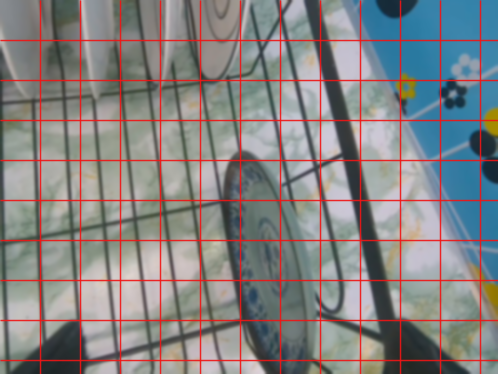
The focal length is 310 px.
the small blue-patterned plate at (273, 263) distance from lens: 8.1 inches.
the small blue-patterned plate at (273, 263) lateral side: Right.
